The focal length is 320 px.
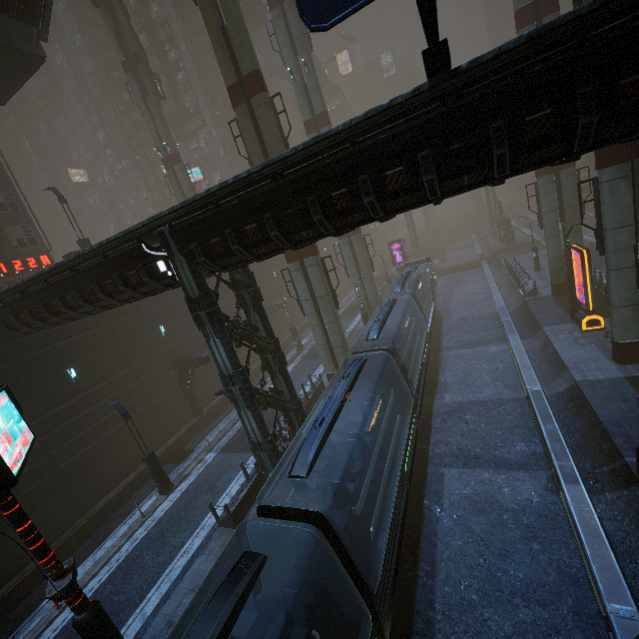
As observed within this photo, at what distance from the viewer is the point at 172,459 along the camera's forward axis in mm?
20219

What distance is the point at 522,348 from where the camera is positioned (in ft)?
66.0

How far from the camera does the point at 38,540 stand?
6.86 metres

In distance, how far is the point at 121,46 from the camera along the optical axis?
95.7 ft

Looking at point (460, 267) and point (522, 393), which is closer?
point (522, 393)

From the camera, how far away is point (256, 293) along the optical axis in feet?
43.0

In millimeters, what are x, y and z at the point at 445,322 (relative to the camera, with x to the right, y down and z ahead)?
(11804, 327, 29859)

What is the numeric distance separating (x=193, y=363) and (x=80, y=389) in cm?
656

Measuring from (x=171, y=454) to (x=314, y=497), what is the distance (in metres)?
15.3

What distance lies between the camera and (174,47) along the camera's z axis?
4791 cm

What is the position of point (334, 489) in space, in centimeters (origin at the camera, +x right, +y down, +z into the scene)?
(42, 457, 858)

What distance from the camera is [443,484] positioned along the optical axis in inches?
532

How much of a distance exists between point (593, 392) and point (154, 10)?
69.1m

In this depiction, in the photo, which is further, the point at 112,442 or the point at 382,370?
the point at 112,442

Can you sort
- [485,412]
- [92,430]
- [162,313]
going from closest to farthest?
1. [485,412]
2. [92,430]
3. [162,313]

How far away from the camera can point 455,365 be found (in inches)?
872

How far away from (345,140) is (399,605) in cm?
1345

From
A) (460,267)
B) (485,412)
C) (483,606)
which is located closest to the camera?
(483,606)

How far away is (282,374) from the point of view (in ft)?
46.5

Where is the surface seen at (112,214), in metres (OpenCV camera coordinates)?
(-40.39, -20.53, 62.28)

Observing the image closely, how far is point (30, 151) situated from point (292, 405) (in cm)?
8466

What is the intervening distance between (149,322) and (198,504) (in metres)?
13.4

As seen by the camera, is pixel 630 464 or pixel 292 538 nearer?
pixel 292 538
